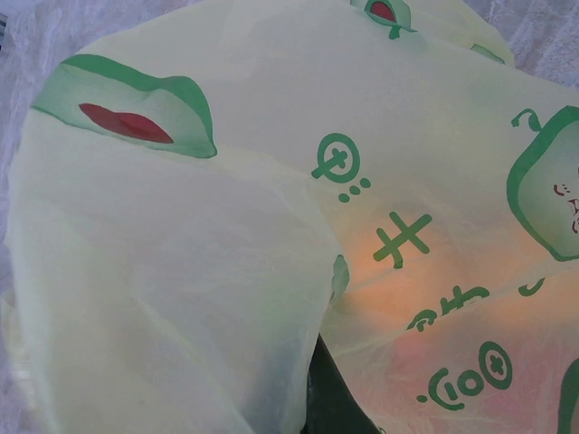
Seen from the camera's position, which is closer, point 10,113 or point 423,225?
point 423,225

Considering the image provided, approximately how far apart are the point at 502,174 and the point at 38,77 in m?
0.672

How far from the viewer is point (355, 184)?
0.241m

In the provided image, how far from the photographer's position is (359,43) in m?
0.261

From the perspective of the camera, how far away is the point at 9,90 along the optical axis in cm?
60.3

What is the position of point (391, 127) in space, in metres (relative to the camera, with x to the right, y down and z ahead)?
(0.069, -0.063, 0.249)

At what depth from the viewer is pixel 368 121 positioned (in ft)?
0.823

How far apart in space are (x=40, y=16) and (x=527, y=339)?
31.51 inches

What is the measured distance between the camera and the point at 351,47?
26.1cm

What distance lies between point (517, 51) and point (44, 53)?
66.1 cm

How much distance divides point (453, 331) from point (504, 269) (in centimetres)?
5.2

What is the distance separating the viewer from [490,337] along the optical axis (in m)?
0.219

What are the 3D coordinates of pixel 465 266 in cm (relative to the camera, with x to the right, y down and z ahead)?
(11.1, 3.1, 22.7)

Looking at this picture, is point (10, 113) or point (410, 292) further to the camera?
point (10, 113)

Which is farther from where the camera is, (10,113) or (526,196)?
(10,113)

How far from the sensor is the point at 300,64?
0.851 ft

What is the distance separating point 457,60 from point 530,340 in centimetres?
19.8

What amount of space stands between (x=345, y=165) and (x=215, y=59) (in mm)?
125

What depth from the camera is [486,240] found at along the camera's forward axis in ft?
0.754

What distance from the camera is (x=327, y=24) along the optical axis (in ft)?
0.857

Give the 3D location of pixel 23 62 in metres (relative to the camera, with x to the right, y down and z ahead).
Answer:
(-0.459, -0.264, 0.596)
